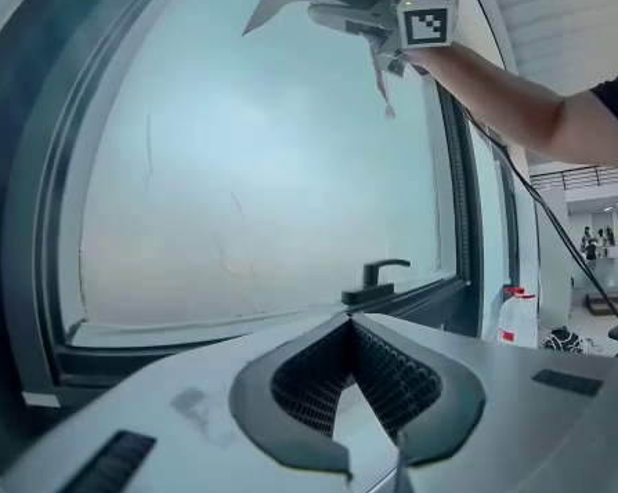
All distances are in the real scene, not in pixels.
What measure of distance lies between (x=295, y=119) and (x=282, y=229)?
17.7cm

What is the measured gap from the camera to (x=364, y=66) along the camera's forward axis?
1.254ft

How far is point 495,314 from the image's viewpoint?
1.191m

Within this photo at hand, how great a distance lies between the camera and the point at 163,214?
21.2 cm

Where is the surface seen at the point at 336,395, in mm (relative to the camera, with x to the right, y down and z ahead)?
(12, 82, 103)

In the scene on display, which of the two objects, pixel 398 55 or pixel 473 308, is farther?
pixel 473 308

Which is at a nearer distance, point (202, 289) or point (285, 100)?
point (202, 289)

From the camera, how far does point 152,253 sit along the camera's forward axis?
0.682ft

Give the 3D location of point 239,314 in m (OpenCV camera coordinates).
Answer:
(-0.086, 0.085, 0.258)

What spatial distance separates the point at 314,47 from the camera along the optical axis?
0.997ft

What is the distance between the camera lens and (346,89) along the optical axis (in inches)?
13.84

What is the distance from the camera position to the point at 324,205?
0.328 m

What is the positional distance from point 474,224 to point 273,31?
723 mm

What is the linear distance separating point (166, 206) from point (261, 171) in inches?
4.94

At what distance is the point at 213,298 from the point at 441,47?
1.437 ft

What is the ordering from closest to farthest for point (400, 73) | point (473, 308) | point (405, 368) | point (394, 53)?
point (405, 368), point (394, 53), point (400, 73), point (473, 308)

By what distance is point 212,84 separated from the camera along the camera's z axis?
22.4 centimetres

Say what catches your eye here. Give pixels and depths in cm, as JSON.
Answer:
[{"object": "bottle", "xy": [513, 318], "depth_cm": 95.0}]
